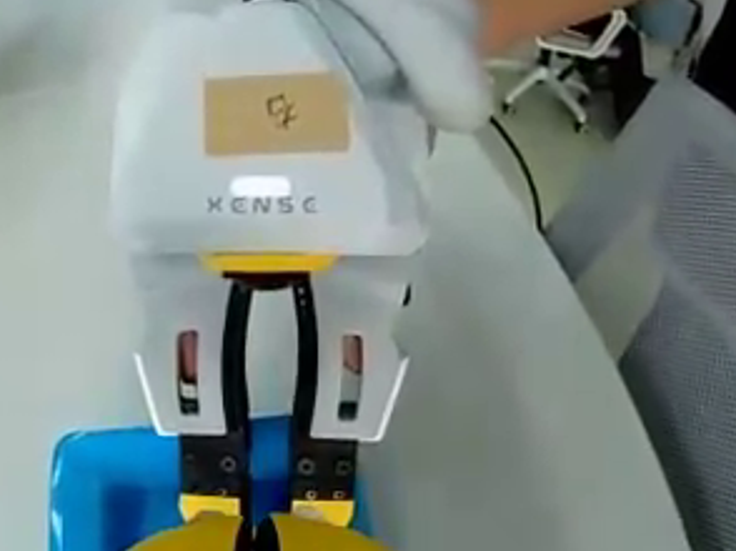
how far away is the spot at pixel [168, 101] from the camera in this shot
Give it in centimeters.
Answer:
Around 9.0 centimeters.
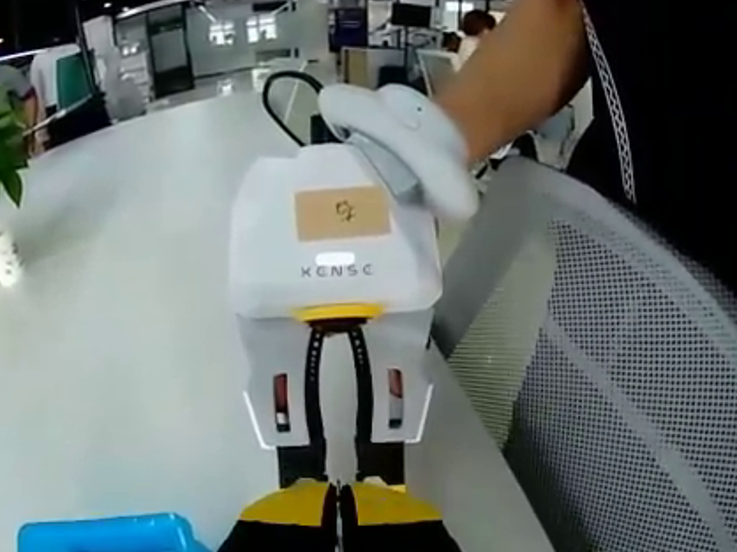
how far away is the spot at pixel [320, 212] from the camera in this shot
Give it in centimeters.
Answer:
Around 13.9 centimeters.
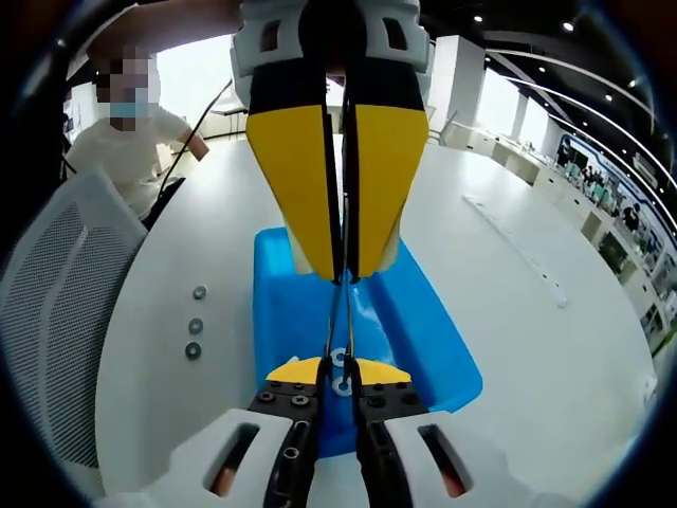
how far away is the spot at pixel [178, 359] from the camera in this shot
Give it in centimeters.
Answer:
Around 13.5 centimeters.
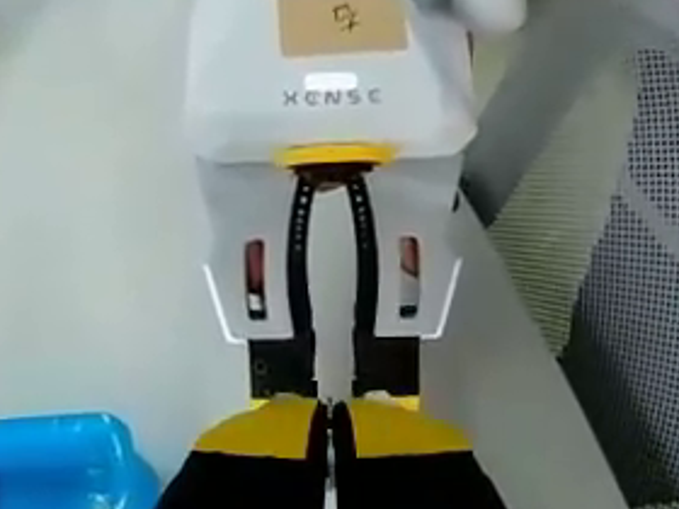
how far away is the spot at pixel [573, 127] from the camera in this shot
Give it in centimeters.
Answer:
Around 27.6 centimeters.
